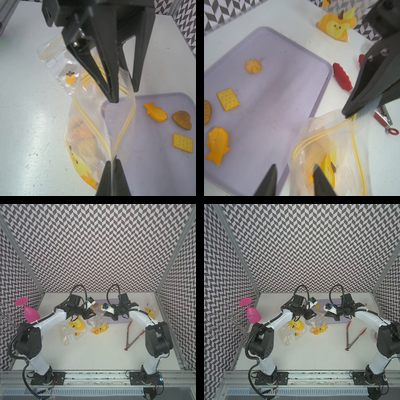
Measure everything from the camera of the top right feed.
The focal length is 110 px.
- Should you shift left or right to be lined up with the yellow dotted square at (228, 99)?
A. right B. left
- B
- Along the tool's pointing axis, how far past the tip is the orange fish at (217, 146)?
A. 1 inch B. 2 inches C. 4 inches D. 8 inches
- C
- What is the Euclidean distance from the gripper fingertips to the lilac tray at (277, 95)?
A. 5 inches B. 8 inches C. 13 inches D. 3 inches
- B
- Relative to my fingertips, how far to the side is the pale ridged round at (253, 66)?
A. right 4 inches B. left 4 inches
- B
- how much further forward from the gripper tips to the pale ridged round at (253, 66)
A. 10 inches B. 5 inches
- A
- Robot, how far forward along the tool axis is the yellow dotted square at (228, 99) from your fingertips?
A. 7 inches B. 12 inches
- A
